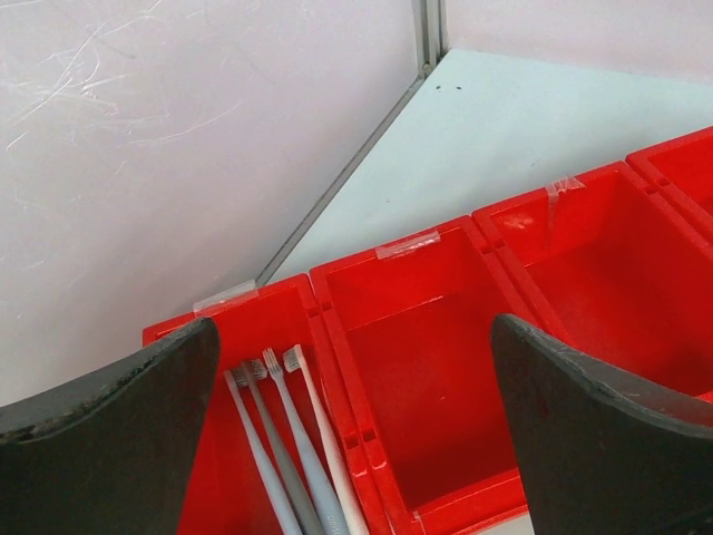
How far apart sideways are the gripper tips and the red compartmented plastic bin located at (637,294), and in what direction?
Right 21.2cm.
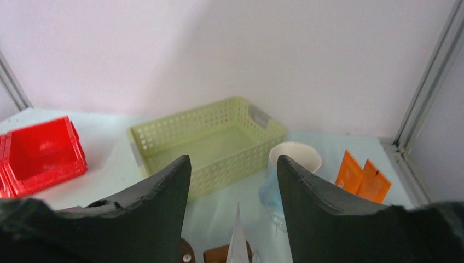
How far apart sideways are the gripper tips and the light blue mug located at (300,152), and in what direction?
Right 11.4cm.
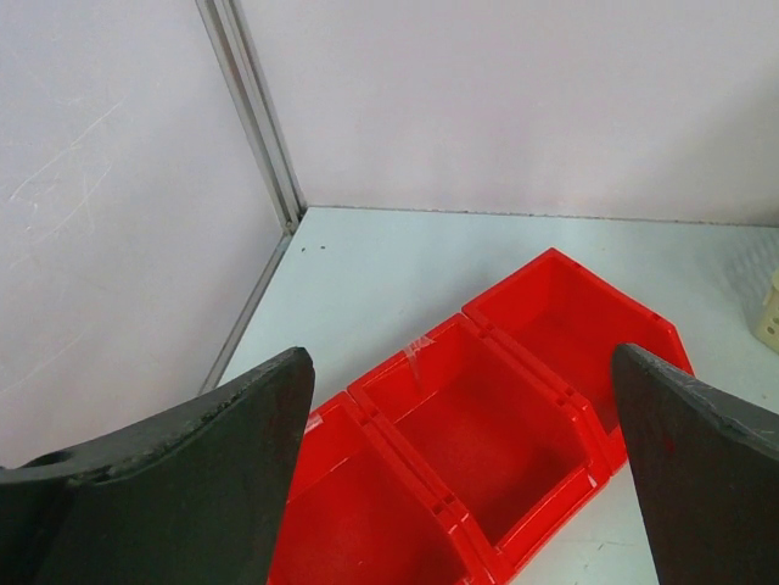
How far apart sideways are the gripper tips and the red compartmented bin located at (492,435), and in what direction?
Right 2.6cm.
